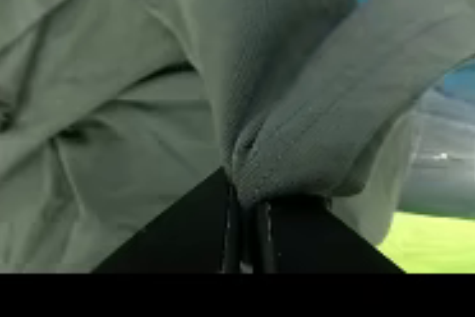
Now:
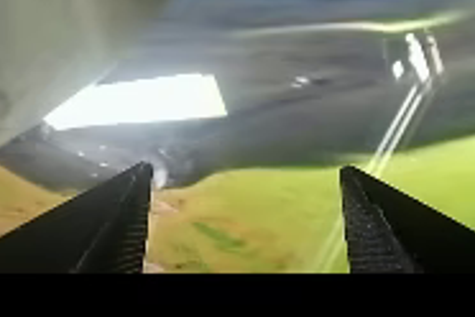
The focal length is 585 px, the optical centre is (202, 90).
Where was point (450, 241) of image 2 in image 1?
on the gripper
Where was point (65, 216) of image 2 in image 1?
on the gripper
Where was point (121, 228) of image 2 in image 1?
on the gripper
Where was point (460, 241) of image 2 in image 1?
on the gripper
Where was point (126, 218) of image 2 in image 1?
on the gripper
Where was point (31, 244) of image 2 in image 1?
on the gripper
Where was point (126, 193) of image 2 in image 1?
on the gripper
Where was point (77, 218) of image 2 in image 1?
on the gripper
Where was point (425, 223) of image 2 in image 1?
on the gripper
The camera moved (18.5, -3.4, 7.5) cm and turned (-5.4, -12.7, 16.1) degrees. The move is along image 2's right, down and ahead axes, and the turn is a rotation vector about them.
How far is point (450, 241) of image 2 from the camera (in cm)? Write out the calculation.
In image 1: it moves with the camera, so can't triangulate
Estimated depth ≈ 11.1 cm
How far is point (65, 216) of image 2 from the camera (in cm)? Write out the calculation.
In image 1: it moves with the camera, so can't triangulate
Estimated depth ≈ 12.3 cm
